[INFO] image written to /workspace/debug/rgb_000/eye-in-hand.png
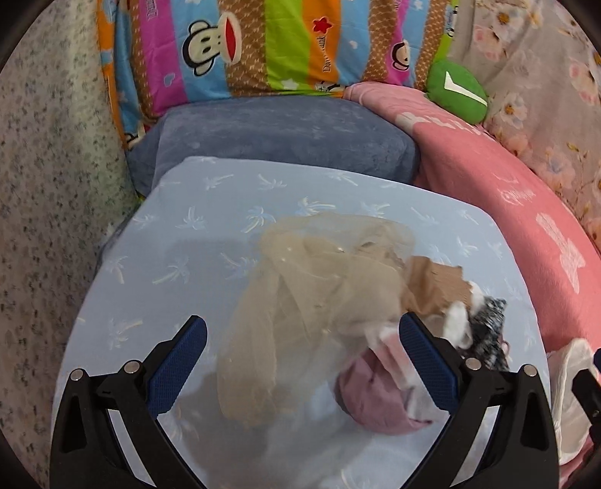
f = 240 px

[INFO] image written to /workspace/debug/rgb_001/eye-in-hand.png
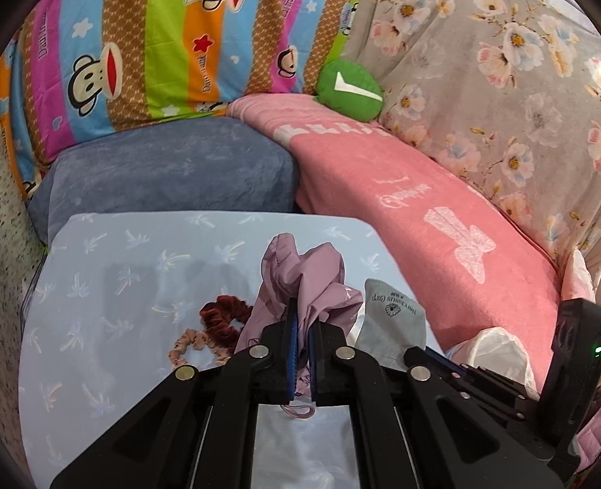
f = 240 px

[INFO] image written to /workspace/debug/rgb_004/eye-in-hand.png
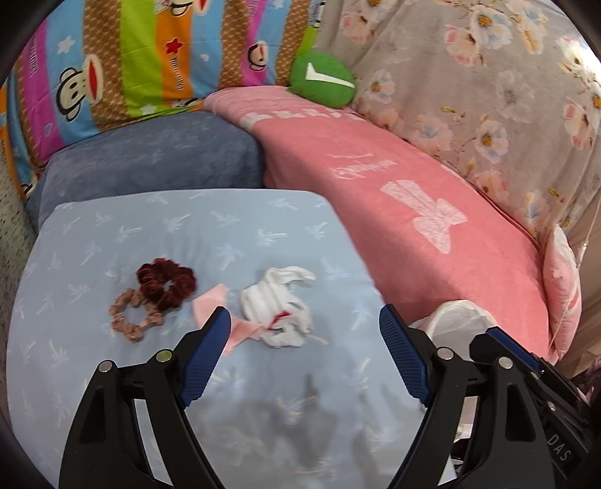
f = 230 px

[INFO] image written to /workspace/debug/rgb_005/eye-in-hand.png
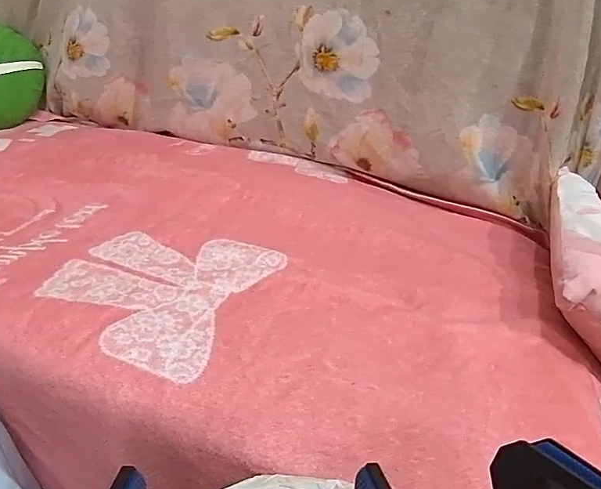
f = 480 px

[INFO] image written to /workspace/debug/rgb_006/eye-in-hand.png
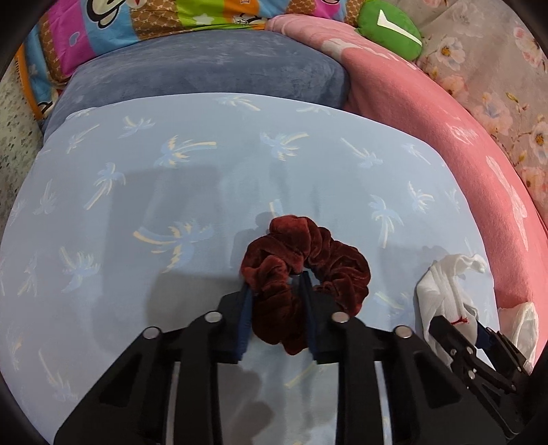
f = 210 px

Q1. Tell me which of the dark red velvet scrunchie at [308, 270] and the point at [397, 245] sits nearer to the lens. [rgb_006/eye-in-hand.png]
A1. The dark red velvet scrunchie at [308, 270].

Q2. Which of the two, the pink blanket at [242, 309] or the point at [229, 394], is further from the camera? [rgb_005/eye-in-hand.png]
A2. The pink blanket at [242, 309].

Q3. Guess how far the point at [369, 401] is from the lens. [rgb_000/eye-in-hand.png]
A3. 0.144 meters.

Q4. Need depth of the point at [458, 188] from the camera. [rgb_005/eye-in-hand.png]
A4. 0.893 meters.

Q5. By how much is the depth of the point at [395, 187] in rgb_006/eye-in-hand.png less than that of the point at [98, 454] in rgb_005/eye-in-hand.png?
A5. 0.198 meters.

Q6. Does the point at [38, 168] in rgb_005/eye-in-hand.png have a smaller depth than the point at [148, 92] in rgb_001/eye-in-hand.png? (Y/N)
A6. N.

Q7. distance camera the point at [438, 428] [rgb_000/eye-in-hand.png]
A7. 0.147 meters.

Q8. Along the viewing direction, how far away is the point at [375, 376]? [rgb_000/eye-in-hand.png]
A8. 0.154 meters.

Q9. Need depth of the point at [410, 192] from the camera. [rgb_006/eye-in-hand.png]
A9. 0.201 meters.

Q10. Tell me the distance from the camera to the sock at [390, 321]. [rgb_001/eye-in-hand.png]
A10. 0.175 meters.

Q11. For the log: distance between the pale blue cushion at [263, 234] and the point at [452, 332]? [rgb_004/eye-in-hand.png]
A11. 0.438 meters.

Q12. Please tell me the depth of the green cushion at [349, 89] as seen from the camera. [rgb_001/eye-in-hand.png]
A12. 0.962 meters.

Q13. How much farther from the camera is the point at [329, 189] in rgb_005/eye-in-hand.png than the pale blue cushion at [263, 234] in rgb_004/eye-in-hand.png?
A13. 0.480 meters.

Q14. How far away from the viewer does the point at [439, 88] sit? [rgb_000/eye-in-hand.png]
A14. 0.797 meters.

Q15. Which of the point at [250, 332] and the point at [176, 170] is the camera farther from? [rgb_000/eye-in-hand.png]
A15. The point at [176, 170].

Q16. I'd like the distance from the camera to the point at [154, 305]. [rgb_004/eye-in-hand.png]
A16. 0.233 meters.

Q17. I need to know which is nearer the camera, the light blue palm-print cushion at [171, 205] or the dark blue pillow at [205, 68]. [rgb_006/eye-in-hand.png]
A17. The light blue palm-print cushion.

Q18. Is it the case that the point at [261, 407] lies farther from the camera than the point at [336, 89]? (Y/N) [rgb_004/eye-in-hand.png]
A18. N.

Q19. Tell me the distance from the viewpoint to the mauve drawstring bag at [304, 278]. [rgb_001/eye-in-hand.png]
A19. 0.110 meters.

